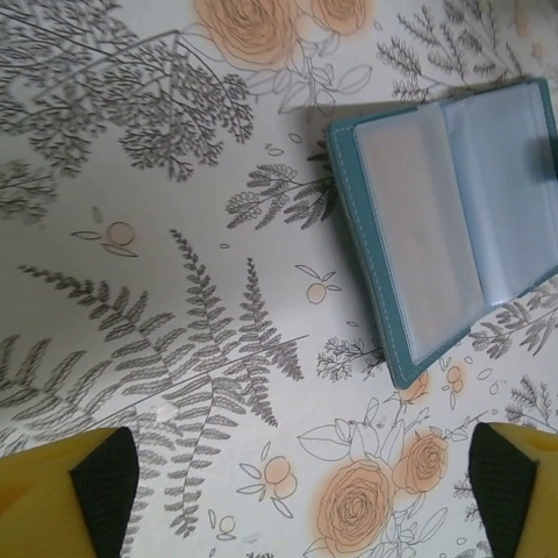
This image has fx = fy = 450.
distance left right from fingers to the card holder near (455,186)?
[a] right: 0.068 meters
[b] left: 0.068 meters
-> [a]
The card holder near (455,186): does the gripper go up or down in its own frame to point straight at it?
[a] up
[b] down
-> [a]
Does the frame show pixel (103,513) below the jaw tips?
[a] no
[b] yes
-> [b]
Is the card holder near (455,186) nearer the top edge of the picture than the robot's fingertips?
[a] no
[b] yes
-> [b]
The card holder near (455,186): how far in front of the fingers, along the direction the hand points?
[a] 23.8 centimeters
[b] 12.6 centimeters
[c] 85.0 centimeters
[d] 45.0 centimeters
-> [b]
